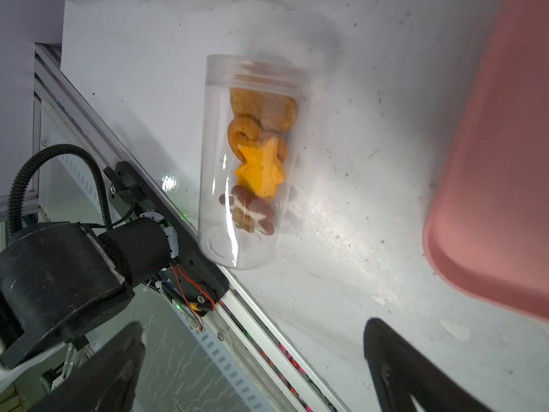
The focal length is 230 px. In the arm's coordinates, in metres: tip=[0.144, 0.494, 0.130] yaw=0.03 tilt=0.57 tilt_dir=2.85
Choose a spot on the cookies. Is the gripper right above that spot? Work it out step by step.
Cookies: at (260, 171)
Where the gripper would land: (324, 234)
Gap right in the image ≈ -0.042 m
Gap up in the image ≈ 0.047 m
Image right, in the arm's axes = (cos(yaw), sin(yaw)) = (cos(0.03), sin(0.03)) = (1.000, 0.030)
Image up, in the arm's axes = (-sin(yaw), cos(yaw)) = (-0.030, 1.000)
Move = gap right × image right + gap up × image up = -0.042 × (1.000, 0.030) + 0.047 × (-0.030, 1.000) = (-0.043, 0.046) m
Target = tip + move = (0.144, 0.494) + (-0.043, 0.046) = (0.101, 0.540) m
Distance to move = √((-0.043)² + 0.046²) = 0.063 m
Lined up (within 0.02 m)? 0.063 ≥ 0.02, so no
